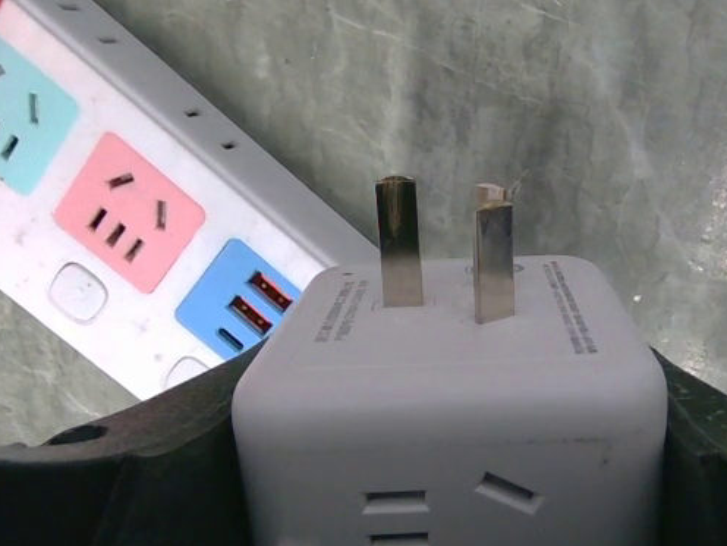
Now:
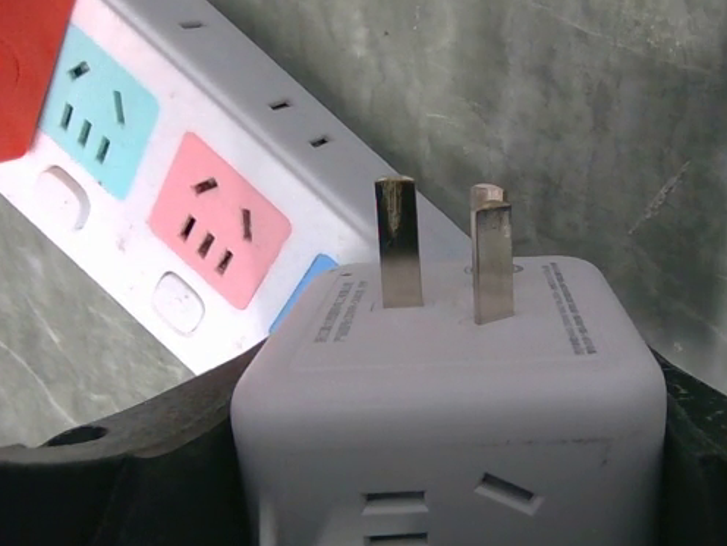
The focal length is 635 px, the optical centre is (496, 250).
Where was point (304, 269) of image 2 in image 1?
[215, 252]
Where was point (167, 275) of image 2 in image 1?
[69, 265]
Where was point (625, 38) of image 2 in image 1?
[480, 75]
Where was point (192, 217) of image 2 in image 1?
[103, 209]
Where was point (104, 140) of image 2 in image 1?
[12, 138]
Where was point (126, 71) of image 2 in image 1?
[46, 75]
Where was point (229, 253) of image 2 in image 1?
[140, 241]
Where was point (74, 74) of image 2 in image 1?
out of view
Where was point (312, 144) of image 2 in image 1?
[224, 147]
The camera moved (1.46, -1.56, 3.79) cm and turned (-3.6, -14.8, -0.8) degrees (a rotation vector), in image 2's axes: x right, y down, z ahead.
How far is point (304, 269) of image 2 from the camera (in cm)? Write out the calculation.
Match in image 1: (215, 252)
Lens distortion: small
Without the rotation = (215, 252) rotated by (3.6, 14.8, 0.8) degrees = (395, 211)
Shift in x = 395 - 304 = 91 px
Pixels from centre = 395 - 496 = -101 px
Depth = (focal length * move right - pixels from centre * move ahead) / shift = (635 * 1.46 - (-101) * 3.79) / 91 = (927.1 - (-382.79)) / 91 = 1309.89 / 91 = 14.4 cm
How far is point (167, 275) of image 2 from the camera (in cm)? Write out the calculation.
Match in image 1: (69, 265)
Lens distortion: small
Without the rotation = (69, 265) rotated by (3.6, 14.8, 0.8) degrees = (276, 221)
Shift in x = 276 - 167 = 109 px
Pixels from centre = 276 - 496 = -220 px
Depth = (focal length * move right - pixels from centre * move ahead) / shift = (635 * 1.46 - (-220) * 3.79) / 109 = (927.1 - (-833.8)) / 109 = 1760.9 / 109 = 16.2 cm
